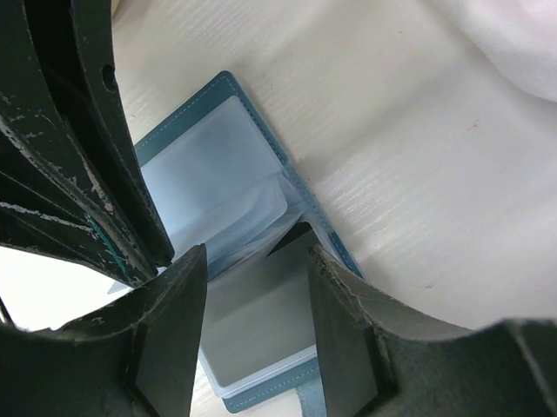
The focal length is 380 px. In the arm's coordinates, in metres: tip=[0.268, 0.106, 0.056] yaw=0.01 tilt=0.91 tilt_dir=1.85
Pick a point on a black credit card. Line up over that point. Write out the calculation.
Black credit card: pixel (259, 304)
Where the gripper would land: (287, 240)
Error right in the picture ~ -0.015 m
Error up in the picture ~ -0.035 m
Picture right, in the arm's axes = (cos(yaw), sin(yaw)) = (cos(0.01), sin(0.01)) = (1.000, 0.010)
Picture up, in the arm's axes = (-sin(yaw), cos(yaw)) = (-0.010, 1.000)
Move = error right * picture right + error up * picture up = -0.015 * (1.000, 0.010) + (-0.035) * (-0.010, 1.000) = (-0.015, -0.035) m
Target = tip + move = (0.268, 0.106) + (-0.015, -0.035) = (0.253, 0.071) m
Distance to move = sqrt((-0.015)**2 + (-0.035)**2) = 0.038 m
Lined up already (within 0.02 m)? 0.038 >= 0.02, so no
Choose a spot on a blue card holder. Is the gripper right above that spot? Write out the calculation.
Blue card holder: pixel (216, 165)
Where the gripper would land: (287, 240)
Error right in the picture ~ -0.040 m
Error up in the picture ~ 0.040 m
Picture right, in the arm's axes = (cos(yaw), sin(yaw)) = (cos(0.01), sin(0.01)) = (1.000, 0.010)
Picture up, in the arm's axes = (-sin(yaw), cos(yaw)) = (-0.010, 1.000)
Move = error right * picture right + error up * picture up = -0.040 * (1.000, 0.010) + 0.040 * (-0.010, 1.000) = (-0.040, 0.040) m
Target = tip + move = (0.268, 0.106) + (-0.040, 0.040) = (0.228, 0.146) m
Distance to move = sqrt((-0.040)**2 + 0.040**2) = 0.057 m
Lined up (within 0.02 m)? 0.057 >= 0.02, so no
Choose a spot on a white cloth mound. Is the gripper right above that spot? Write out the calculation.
White cloth mound: pixel (556, 44)
Where the gripper would land: (287, 240)
Error right in the picture ~ 0.103 m
Error up in the picture ~ 0.073 m
Picture right, in the arm's axes = (cos(yaw), sin(yaw)) = (cos(0.01), sin(0.01)) = (1.000, 0.010)
Picture up, in the arm's axes = (-sin(yaw), cos(yaw)) = (-0.010, 1.000)
Move = error right * picture right + error up * picture up = 0.103 * (1.000, 0.010) + 0.073 * (-0.010, 1.000) = (0.102, 0.074) m
Target = tip + move = (0.268, 0.106) + (0.102, 0.074) = (0.370, 0.180) m
Distance to move = sqrt(0.102**2 + 0.074**2) = 0.126 m
Lined up (within 0.02 m)? 0.126 >= 0.02, so no
